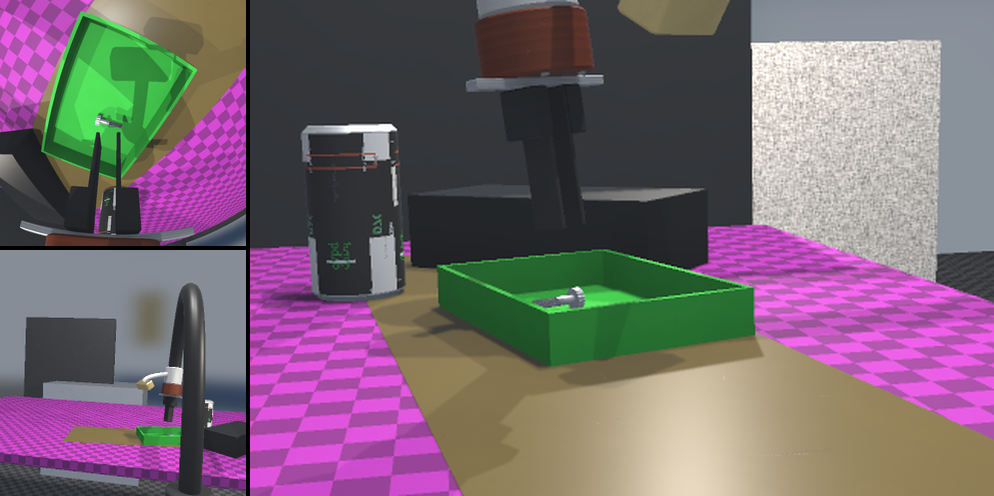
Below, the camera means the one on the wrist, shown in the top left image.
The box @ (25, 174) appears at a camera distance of 17.3 centimetres.
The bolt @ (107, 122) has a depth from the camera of 18.5 centimetres.
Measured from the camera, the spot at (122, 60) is 15.5 centimetres away.
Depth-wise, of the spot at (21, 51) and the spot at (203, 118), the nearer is the spot at (21, 51).
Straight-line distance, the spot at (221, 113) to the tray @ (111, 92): 16.2 centimetres.
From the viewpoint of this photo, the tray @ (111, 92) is 17.5 centimetres away.
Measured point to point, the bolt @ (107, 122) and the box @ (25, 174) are 13.9 centimetres apart.
